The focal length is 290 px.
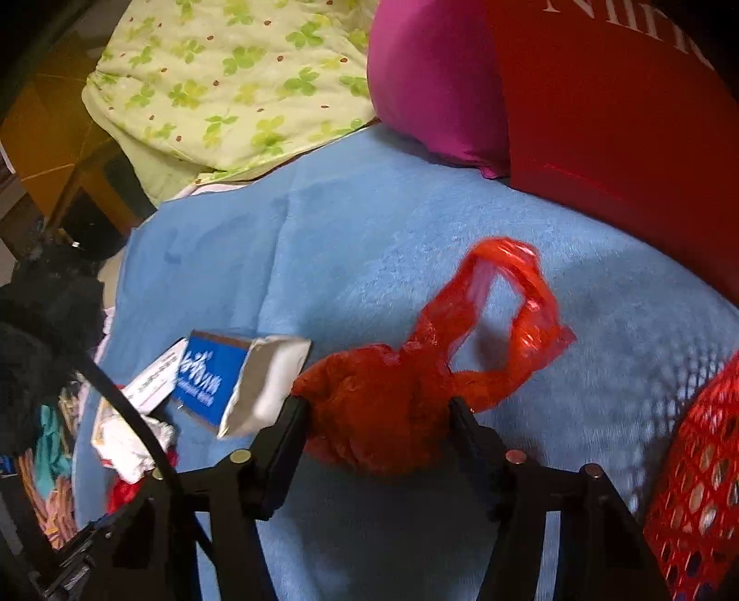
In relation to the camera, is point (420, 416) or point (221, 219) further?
point (221, 219)

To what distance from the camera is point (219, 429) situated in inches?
4.86

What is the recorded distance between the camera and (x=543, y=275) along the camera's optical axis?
15.3 centimetres

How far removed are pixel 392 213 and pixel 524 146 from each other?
127 mm

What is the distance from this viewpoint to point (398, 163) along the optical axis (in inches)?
11.74

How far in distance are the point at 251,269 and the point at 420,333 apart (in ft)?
0.70

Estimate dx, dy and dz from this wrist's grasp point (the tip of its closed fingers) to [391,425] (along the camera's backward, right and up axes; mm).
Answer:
(24, 6, -2)

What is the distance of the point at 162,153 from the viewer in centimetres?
60.8

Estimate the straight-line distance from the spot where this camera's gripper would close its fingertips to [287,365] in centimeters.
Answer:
5.8

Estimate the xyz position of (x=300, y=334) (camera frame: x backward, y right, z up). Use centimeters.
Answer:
(-18.9, -5.0, -0.6)

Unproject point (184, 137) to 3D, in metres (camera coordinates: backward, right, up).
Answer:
(-0.520, -0.520, 0.516)

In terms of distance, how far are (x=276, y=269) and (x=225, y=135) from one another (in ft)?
2.03

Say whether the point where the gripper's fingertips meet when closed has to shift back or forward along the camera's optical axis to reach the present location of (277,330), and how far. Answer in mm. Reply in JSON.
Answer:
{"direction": "forward", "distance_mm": 69}

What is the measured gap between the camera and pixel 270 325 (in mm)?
203

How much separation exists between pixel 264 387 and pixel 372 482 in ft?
0.25

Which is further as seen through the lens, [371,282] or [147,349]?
[147,349]

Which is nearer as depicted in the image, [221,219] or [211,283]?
[211,283]

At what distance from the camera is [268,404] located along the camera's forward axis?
5.83 inches

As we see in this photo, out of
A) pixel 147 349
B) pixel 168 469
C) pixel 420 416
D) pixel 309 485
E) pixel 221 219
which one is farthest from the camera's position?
pixel 221 219

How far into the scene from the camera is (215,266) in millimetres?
317

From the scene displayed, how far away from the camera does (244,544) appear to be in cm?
4.4

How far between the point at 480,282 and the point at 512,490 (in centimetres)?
9.0

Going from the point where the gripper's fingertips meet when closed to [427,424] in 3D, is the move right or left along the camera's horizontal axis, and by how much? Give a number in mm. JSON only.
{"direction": "right", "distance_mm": 20}

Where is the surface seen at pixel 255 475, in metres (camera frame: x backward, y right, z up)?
(-0.070, -0.035, -0.044)

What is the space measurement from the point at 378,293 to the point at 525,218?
0.418 feet

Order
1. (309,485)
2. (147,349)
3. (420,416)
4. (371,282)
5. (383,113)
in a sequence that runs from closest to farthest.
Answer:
(420,416), (309,485), (371,282), (147,349), (383,113)

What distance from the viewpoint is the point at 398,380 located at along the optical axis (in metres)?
0.11
